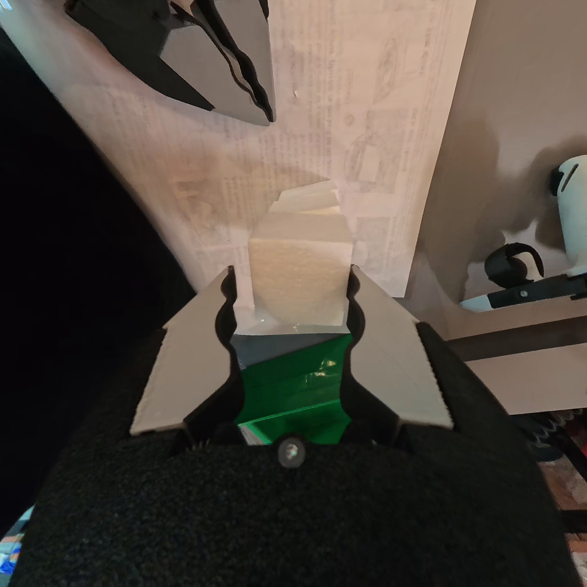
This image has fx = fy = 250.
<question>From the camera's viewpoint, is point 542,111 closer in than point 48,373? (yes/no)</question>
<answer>no</answer>
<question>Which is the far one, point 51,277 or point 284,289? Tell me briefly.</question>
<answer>Comparing how far point 51,277 and point 284,289 are from the camera, the farther is point 51,277.</answer>
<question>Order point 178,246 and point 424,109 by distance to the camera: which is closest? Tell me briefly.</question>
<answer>Measured from the camera, the closer of point 178,246 and point 424,109 is point 424,109.</answer>
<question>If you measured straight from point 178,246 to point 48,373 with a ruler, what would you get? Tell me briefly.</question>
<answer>The Euclidean distance from point 178,246 to point 48,373 measures 153 millimeters.</answer>
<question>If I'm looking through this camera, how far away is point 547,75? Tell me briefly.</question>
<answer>Point 547,75 appears at a camera distance of 184 millimeters.</answer>
